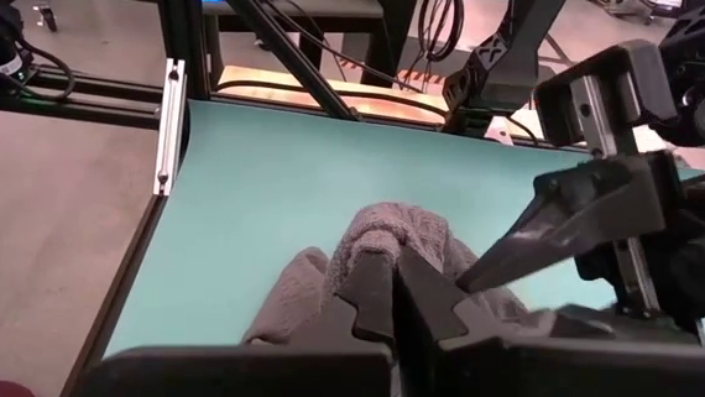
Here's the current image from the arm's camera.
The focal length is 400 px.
How far off is the spot at pixel column 520, row 183 from whoever took this picture in cm? 55.0 cm
Tell me which of the spot at pixel column 431, row 323 and the spot at pixel column 302, row 77 is more distant from the lens. the spot at pixel column 302, row 77
Tell me the distance between the camera and the spot at pixel column 673, row 260. Give it in cm. 18.3 cm
